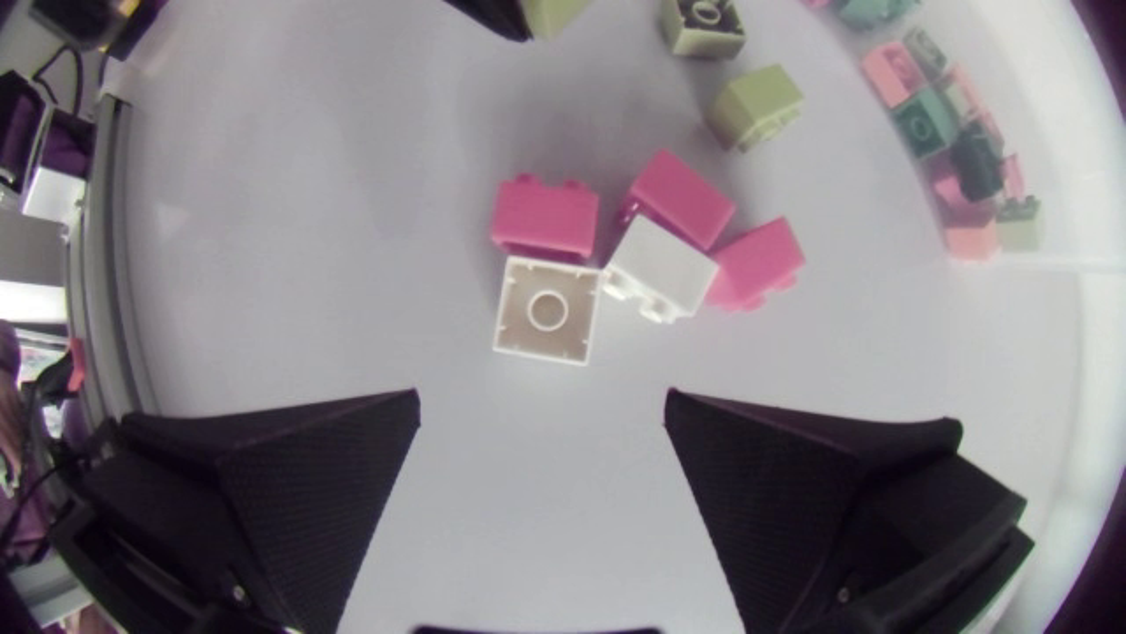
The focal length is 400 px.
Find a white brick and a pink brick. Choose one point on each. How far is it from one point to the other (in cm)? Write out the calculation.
White brick: pixel (548, 312), depth ≈ 13.2 cm
Pink brick: pixel (542, 212), depth ≈ 12.4 cm
Difference in the image plane ≈ 3.2 cm
Depth difference = 13.2 - 12.4 = 0.8 cm
Total distance = √(difference in the image plane² + depth difference²) = √(3.2² + 0.8²) = 3.3 cm
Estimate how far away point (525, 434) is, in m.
0.150
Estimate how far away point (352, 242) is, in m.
0.157
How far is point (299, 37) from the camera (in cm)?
16.5
